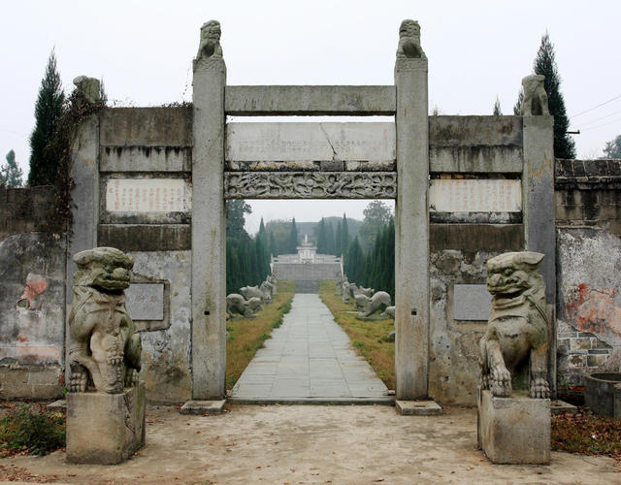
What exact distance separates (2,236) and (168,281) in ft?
7.50

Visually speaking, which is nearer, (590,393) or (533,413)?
(533,413)

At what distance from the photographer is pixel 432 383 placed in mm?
7609

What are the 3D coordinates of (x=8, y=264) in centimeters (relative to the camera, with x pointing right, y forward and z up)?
(-389, 782, -28)

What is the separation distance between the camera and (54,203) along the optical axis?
7742 millimetres

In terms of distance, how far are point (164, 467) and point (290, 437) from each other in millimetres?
1394

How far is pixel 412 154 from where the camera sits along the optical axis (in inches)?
301

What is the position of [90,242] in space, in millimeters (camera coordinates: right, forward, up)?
(-2770, 7664, 6)

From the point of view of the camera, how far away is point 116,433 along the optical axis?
5.26 m

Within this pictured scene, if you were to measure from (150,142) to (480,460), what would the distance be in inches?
210

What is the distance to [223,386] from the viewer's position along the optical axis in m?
7.59

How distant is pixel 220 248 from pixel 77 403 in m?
2.82

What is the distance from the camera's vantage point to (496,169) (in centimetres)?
772

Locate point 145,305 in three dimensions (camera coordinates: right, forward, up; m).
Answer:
(-2.07, 7.62, -0.78)

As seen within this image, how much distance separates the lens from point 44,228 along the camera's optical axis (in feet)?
25.7

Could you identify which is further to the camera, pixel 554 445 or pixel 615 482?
pixel 554 445

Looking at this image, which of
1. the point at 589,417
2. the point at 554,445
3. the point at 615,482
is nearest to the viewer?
the point at 615,482

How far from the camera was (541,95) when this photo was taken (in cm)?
780

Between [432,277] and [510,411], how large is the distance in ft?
8.61

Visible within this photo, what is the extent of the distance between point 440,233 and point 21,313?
5430mm

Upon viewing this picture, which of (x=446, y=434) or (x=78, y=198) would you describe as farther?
(x=78, y=198)

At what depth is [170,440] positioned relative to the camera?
6.03m

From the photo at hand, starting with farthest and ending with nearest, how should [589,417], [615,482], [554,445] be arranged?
[589,417], [554,445], [615,482]
